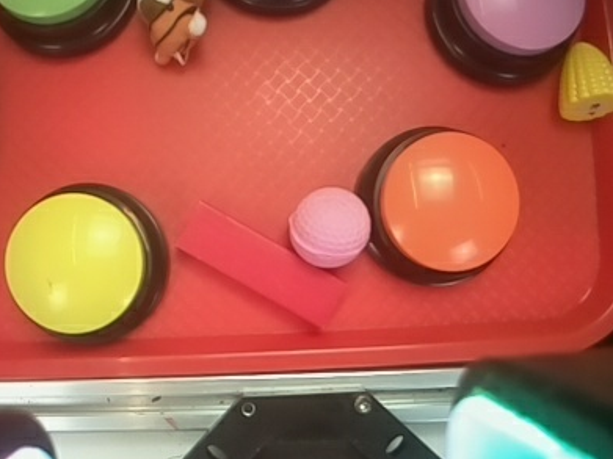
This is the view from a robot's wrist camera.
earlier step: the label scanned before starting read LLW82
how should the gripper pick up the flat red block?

grip it across its narrow width, with the jaws lined up to its long sides.

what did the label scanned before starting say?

LLW82

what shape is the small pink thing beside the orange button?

round, like a ball

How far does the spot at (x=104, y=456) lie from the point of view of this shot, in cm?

I'd say 26.4 cm.

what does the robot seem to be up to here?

picking or sorting objects on a tray

